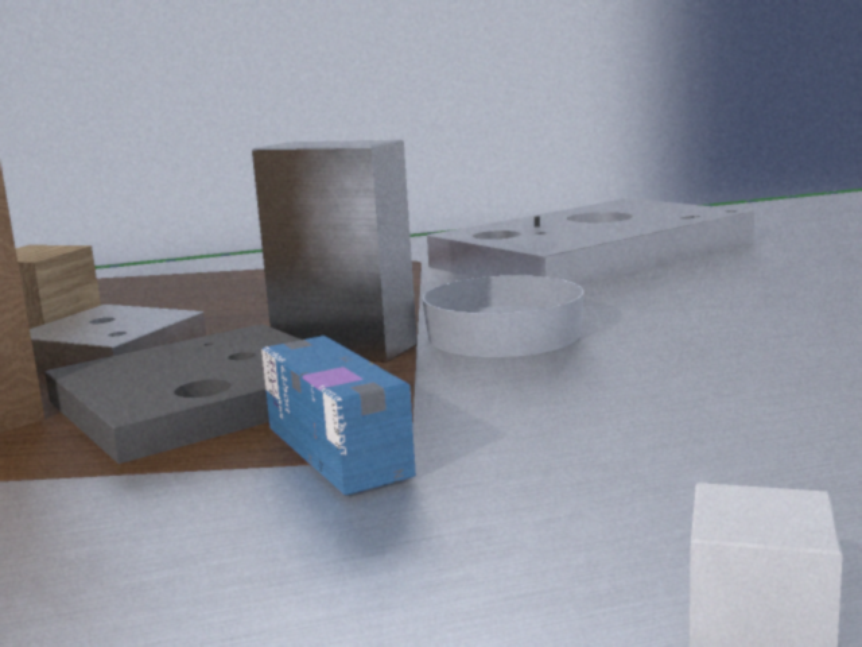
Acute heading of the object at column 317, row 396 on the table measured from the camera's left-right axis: 62 deg
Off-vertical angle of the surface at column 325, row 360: 90 deg
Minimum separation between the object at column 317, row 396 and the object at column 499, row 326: 9.3 centimetres
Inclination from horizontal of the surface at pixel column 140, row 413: 1 deg
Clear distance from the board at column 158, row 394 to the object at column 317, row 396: 0.9 centimetres
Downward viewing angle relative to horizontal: 15 deg
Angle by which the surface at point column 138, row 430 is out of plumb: 0 deg
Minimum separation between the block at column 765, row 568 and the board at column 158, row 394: 19.6 centimetres
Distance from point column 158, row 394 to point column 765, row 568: 25.7 centimetres
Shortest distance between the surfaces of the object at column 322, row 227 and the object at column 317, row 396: 7.1 centimetres
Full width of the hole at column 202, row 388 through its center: 2.3 centimetres
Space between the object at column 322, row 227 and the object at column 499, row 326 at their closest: 0.6 centimetres
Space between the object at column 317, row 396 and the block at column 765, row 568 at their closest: 11.0 centimetres
